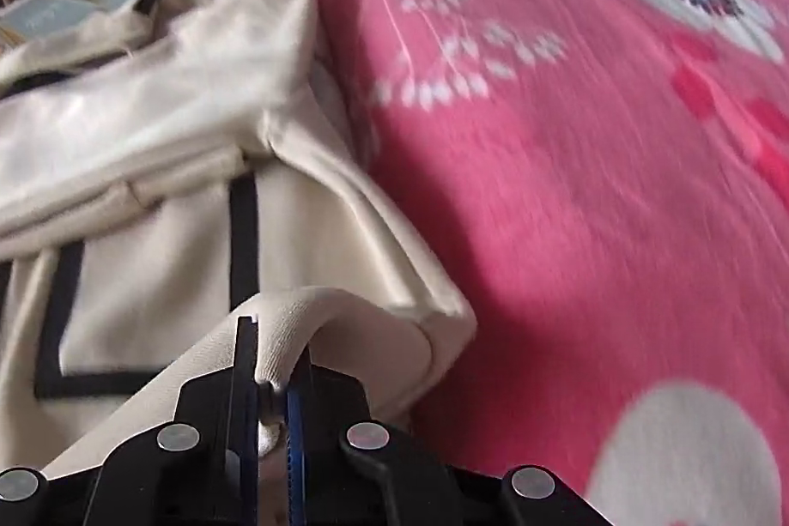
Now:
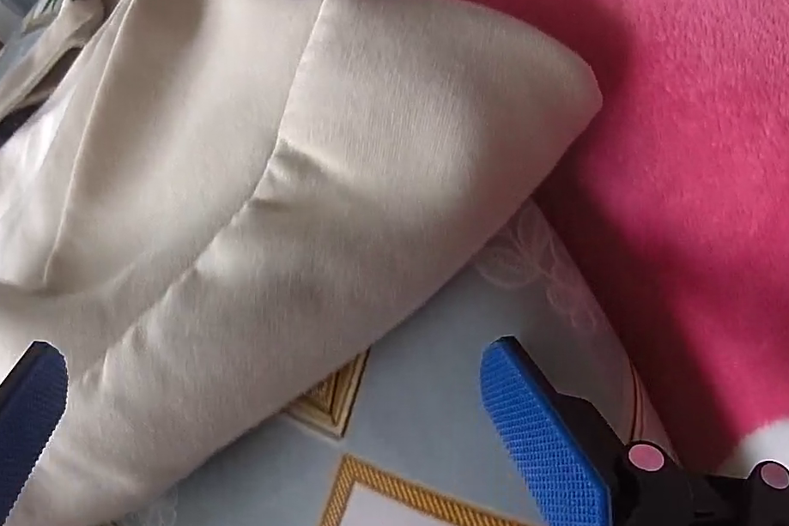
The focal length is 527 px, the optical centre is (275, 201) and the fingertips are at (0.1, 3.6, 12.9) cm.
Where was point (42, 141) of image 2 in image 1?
[67, 111]
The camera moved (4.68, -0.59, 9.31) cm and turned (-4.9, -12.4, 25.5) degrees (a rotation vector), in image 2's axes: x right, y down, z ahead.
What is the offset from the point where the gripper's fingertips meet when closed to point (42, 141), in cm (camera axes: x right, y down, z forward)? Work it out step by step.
Match in image 1: (67, 111)
Lens distortion: large, but it mostly cancels out here
Corrected for the turn = (67, 111) rotated by (4.9, 12.4, -25.5) degrees = (159, 142)
Disparity in x = 159 − 42 = 117 px
Pixels from centre = 159 − 275 = -116 px
Depth = (focal length × move right − pixels from centre × move ahead) / disparity = (527 × 4.68 − (-116) × 9.31) / 117 = (2466.36 − (-1079.96)) / 117 = 3546.32 / 117 = 30.3 cm
Right of the camera ≈ -14.5 cm
Down from the camera ≈ -3.8 cm
Offset = (right, down, depth) − fingertips = (-14.5, -3.8, 30.3) − (0.1, 3.6, 12.9) = (-14.6, -7.4, 17.4) cm
Between the fingers? no
